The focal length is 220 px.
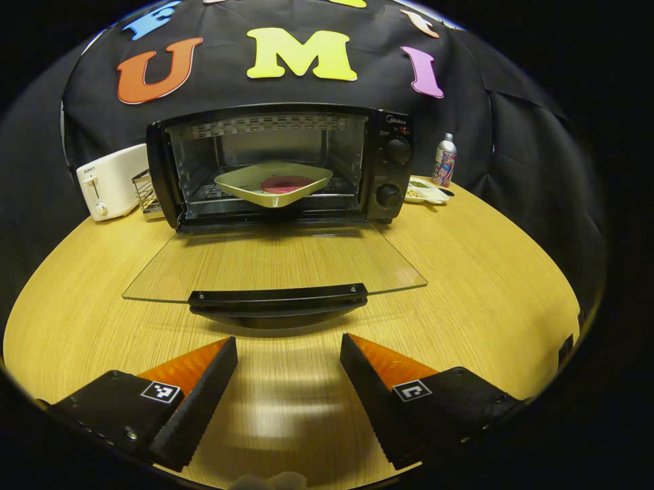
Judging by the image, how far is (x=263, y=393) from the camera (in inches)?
4.44

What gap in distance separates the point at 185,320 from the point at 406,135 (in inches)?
12.79

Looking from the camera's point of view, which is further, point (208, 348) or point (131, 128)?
point (131, 128)

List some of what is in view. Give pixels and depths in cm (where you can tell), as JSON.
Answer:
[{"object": "small wire rack", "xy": [146, 192]}, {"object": "toaster", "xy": [110, 182], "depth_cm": 23.7}, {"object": "plate", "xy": [274, 182], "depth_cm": 27.5}, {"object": "handle", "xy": [278, 297], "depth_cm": 14.2}, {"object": "desk", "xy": [470, 273], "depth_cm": 24.1}]

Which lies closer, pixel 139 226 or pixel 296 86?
pixel 139 226

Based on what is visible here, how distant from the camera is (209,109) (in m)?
0.41

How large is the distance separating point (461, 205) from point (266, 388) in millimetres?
532

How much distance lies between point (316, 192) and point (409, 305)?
0.638 feet

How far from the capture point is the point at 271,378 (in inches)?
4.90

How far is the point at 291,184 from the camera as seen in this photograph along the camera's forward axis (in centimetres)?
27.0

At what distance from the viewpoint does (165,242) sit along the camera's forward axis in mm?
245

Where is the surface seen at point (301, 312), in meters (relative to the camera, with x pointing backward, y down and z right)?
(-0.146, 0.054, -0.017)

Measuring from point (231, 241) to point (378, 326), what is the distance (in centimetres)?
20.4

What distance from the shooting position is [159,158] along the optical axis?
0.18m

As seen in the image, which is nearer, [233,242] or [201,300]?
[201,300]

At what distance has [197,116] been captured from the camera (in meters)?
0.16

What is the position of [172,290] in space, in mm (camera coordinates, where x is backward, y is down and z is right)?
(-179, 54, -157)

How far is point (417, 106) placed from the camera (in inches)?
21.81
